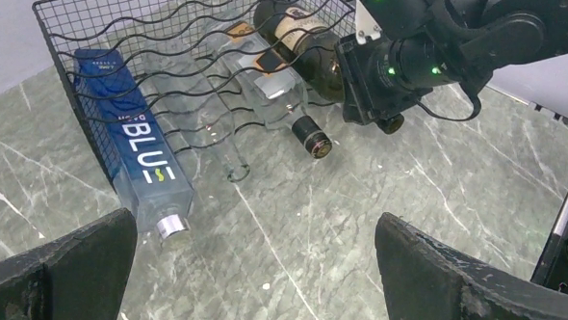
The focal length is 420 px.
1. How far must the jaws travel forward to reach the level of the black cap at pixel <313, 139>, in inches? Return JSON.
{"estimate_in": 10}
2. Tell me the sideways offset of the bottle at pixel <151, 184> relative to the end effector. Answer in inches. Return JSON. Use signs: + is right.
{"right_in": -5}
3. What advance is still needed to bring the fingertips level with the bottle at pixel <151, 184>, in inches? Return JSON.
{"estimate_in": 7}
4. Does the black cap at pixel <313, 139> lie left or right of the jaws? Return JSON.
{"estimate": "right"}
